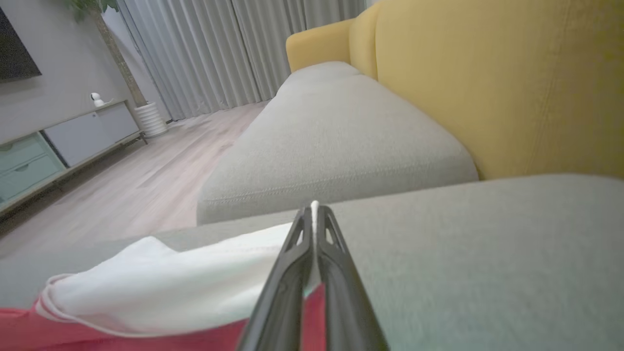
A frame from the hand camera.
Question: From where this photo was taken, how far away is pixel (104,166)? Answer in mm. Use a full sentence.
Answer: From the lens, pixel (104,166) is about 2235 millimeters away.

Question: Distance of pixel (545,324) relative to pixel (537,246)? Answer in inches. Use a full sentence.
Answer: The real-world distance between pixel (537,246) and pixel (545,324) is approximately 3 inches.

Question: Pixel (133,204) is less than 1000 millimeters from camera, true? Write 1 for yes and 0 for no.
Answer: 0

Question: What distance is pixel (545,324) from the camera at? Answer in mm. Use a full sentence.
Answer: Along the camera's viewing axis, pixel (545,324) is 131 millimeters out.

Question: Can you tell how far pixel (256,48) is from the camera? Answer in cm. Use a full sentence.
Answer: Looking through the camera, pixel (256,48) is about 306 centimeters away.

